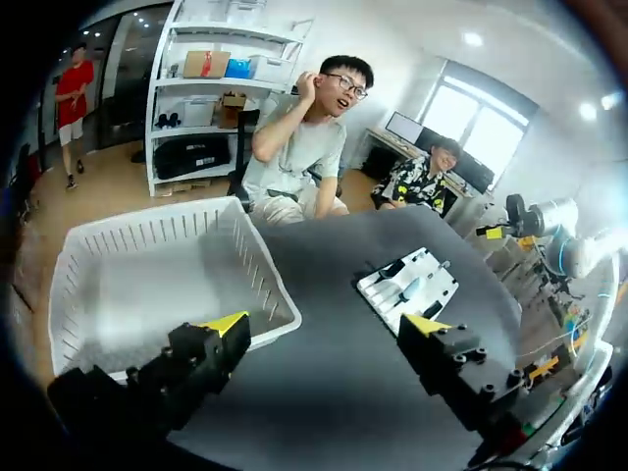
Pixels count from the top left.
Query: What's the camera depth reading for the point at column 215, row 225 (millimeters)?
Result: 334mm
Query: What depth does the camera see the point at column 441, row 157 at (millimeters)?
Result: 1037mm
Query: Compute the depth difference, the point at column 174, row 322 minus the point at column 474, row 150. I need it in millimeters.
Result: -1846mm
